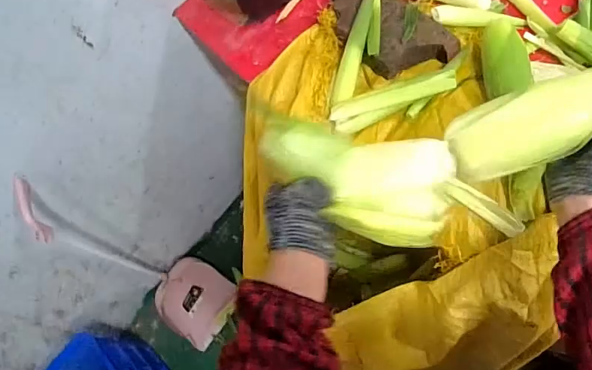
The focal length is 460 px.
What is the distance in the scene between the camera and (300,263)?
41.9 centimetres

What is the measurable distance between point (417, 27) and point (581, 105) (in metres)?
0.35

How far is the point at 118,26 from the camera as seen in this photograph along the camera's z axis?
2.686 feet

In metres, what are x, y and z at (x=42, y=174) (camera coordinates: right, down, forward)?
(-0.573, -0.005, 0.920)

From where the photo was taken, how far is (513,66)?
0.59 m

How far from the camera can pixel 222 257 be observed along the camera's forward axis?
1.62 m

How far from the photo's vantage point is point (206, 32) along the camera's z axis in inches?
32.78

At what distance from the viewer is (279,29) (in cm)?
76.9

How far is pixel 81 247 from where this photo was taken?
3.816 ft

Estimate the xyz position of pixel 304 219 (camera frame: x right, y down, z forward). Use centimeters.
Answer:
(0.7, 3.1, 41.7)

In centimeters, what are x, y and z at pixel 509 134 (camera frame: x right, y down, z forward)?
(19.5, -4.5, 39.1)

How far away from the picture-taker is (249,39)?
777 mm

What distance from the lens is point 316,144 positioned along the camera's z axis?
43.5 cm
